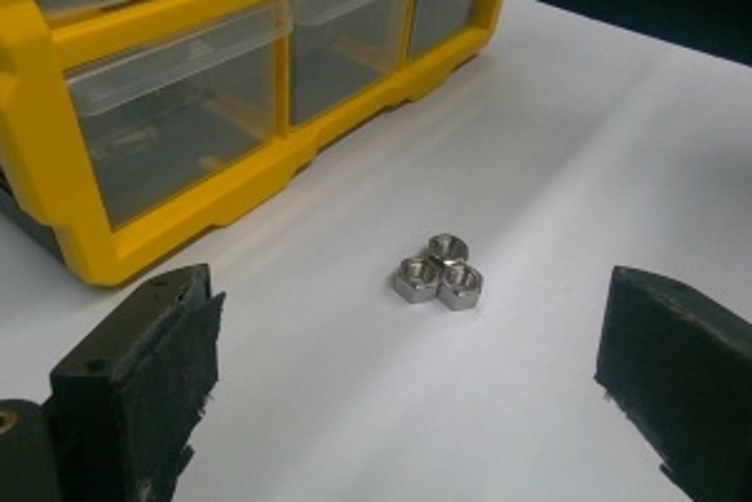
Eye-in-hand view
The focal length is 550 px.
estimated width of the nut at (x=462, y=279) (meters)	0.02
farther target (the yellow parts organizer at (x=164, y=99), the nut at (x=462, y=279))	nut
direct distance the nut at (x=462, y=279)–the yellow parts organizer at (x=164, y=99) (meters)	0.16
